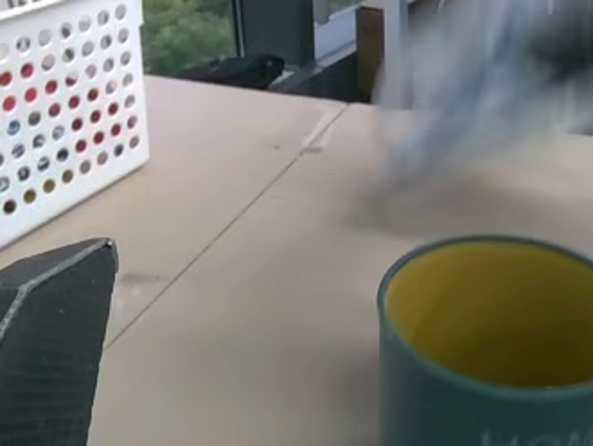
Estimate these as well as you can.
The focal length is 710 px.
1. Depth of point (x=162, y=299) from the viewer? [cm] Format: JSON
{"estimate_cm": 35.9}
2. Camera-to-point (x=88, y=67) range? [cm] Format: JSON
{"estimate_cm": 42.6}
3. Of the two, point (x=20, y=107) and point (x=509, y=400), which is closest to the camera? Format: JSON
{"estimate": "point (x=509, y=400)"}
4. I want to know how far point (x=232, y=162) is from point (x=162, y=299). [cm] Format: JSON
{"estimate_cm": 15.6}
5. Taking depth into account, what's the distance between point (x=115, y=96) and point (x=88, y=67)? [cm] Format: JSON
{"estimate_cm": 2.9}
